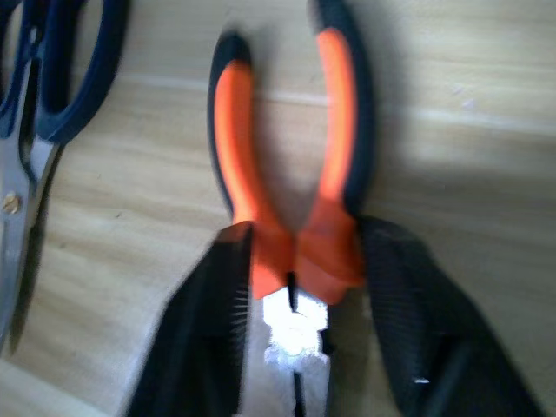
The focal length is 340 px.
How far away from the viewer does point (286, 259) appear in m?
0.101

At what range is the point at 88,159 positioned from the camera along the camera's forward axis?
15.6 cm

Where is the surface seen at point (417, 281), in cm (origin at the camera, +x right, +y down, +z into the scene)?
(2.8, 1.5, 6.7)

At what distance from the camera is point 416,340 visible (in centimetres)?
6.3

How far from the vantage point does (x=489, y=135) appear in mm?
101

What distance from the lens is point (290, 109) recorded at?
4.80 inches

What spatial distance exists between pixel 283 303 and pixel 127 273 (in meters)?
0.079

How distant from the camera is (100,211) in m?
0.151

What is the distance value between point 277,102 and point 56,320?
5.46 inches

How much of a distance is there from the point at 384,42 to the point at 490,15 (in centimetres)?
3.1

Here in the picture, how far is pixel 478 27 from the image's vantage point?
0.343 ft

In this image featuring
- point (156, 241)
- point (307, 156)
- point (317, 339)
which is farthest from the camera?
point (156, 241)

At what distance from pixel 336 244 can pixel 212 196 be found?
0.057 meters

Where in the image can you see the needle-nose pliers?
[253,175]

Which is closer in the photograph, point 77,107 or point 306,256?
point 306,256

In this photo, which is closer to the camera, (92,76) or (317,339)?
(317,339)

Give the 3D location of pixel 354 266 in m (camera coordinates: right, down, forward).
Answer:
(0.022, 0.016, 0.095)

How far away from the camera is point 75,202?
157mm
